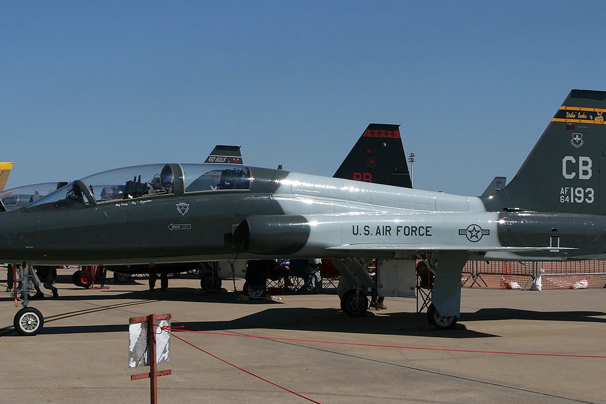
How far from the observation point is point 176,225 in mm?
10780

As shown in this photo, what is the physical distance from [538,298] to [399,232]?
753cm

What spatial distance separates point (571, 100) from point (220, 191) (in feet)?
25.2

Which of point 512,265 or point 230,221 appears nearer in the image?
point 230,221

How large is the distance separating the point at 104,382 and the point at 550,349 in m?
6.18

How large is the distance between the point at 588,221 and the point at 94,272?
14.4 metres

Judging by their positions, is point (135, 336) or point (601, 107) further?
point (601, 107)

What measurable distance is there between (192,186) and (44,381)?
4.64 m

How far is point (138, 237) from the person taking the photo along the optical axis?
10.5 meters

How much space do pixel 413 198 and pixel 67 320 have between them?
6896 millimetres

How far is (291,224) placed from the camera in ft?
36.5

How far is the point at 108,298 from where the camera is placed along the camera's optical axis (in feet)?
57.0

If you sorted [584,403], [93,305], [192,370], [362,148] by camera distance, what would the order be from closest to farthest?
[584,403], [192,370], [93,305], [362,148]

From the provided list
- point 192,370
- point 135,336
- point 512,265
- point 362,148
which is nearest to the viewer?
point 135,336

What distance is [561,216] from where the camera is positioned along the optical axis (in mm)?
13100

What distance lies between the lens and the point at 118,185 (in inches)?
422

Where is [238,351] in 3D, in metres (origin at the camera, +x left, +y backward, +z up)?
(0.88, -9.20, -2.03)

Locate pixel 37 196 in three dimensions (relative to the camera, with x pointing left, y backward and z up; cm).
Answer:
(724, -1831, 14)

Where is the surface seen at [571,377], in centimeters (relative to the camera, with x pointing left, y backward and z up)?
(-300, -766, -196)

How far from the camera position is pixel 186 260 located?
11.2 metres

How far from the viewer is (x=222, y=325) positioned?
39.6 feet

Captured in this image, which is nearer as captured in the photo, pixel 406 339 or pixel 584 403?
pixel 584 403

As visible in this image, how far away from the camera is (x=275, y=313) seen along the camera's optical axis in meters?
14.1
